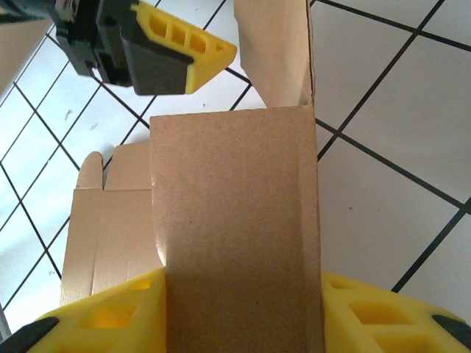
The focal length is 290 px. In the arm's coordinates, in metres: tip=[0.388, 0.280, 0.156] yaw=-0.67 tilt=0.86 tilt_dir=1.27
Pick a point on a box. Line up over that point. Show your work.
Box: pixel (226, 206)
Going straight down, the gripper lands at: (241, 286)
Gap right in the picture ≈ 0.003 m
Gap up in the picture ≈ 0.022 m
Picture right, in the arm's axes = (cos(yaw), sin(yaw)) = (cos(-0.67), sin(-0.67)) = (0.784, -0.621)
Picture up, in the arm's axes = (-sin(yaw), cos(yaw)) = (0.621, 0.784)
Move = gap right × picture right + gap up × picture up = 0.003 × (0.784, -0.621) + 0.022 × (0.621, 0.784) = (0.016, 0.015) m
Target = tip + move = (0.388, 0.280) + (0.016, 0.015) = (0.404, 0.295) m
Length of the move = √(0.016² + 0.015²) = 0.022 m
Lined up before moving (within 0.02 m)? 0.022 ≥ 0.02, so no
